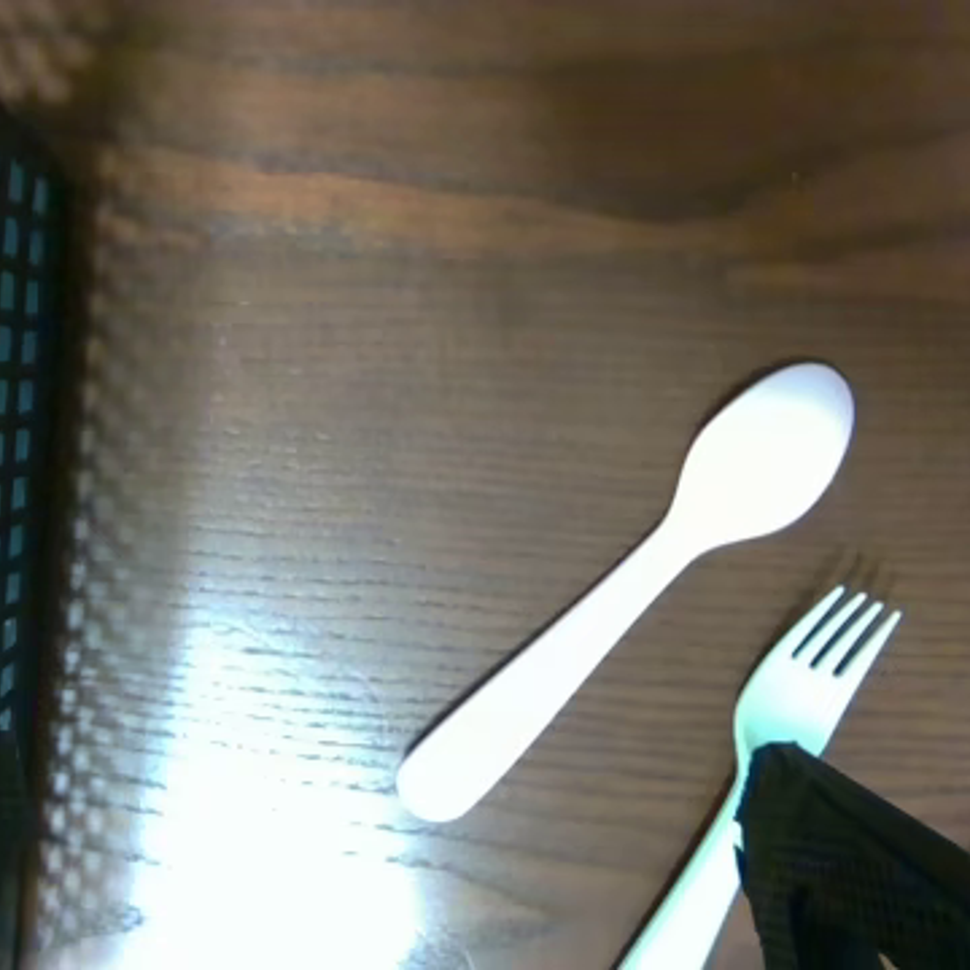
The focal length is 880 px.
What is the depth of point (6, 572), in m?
0.220
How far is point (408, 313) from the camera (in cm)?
23.1
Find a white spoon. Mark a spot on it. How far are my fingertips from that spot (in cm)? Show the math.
Where the fingertips would meet: at (373, 802), depth ≈ 9.5 cm
White spoon: at (763, 462), depth ≈ 22.5 cm
Ahead = object depth − fingertip depth = 22.5 − 9.5 = 13.0 cm
Right of the fingertips ≈ 10.0 cm
Down from the fingertips ≈ -4.0 cm
Straight-line distance = √(ahead² + right² + down²) = √(13.0² + 10.0² + (-4.0)²) = 16.9 cm
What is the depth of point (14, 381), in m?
0.210
